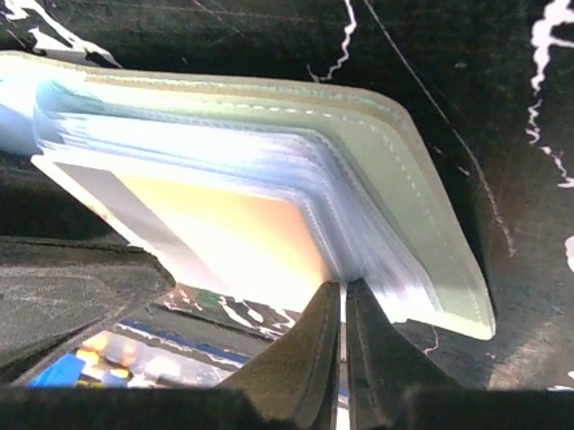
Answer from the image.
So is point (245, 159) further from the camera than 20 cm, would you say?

No.

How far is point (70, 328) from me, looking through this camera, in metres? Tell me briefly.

Point (70, 328) lies at roughly 0.139 m from the camera.

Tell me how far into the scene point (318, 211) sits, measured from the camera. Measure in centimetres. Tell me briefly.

The camera sees point (318, 211) at a depth of 10.5 cm.

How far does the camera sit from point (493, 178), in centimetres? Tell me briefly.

The z-distance from the camera to point (493, 178) is 9.2 cm.

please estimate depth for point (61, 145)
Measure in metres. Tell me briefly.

The distance between the lens and point (61, 145) is 0.117 m.

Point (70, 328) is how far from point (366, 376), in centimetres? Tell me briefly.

The straight-line distance between point (366, 376) and point (70, 328) is 8.4 cm.

